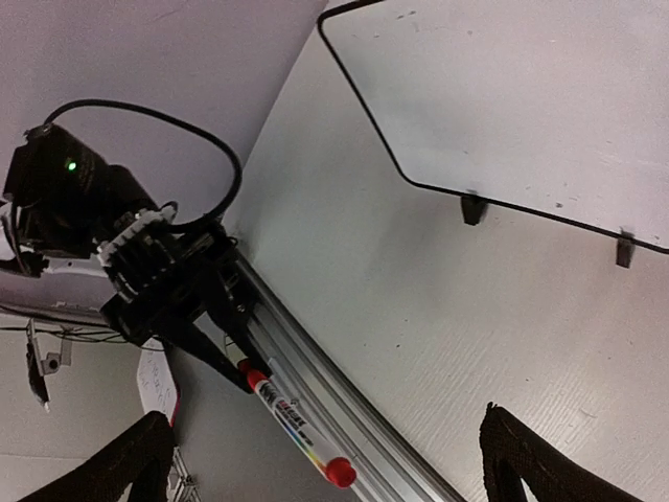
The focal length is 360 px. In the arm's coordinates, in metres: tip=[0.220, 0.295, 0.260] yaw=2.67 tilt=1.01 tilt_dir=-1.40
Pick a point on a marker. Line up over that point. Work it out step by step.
Marker: at (275, 403)
Going straight down, the gripper lands at: (533, 368)
Offset right in the picture: about -0.091 m
Offset up in the picture: about -0.005 m
Picture right, in the arm's axes = (cos(yaw), sin(yaw)) = (cos(2.67), sin(2.67)) = (-0.891, 0.454)
Picture up, in the arm's axes = (-sin(yaw), cos(yaw)) = (-0.454, -0.891)
Move = offset right * picture right + offset up * picture up = -0.091 * (-0.891, 0.454) + (-0.005) * (-0.454, -0.891) = (0.083, -0.037) m
New position = tip + move = (0.220, 0.295) + (0.083, -0.037) = (0.303, 0.258) m
Distance to move = sqrt(0.083^2 + (-0.037)^2) = 0.091 m
Already lined up (within 0.02 m)? 0.091 >= 0.02, so no
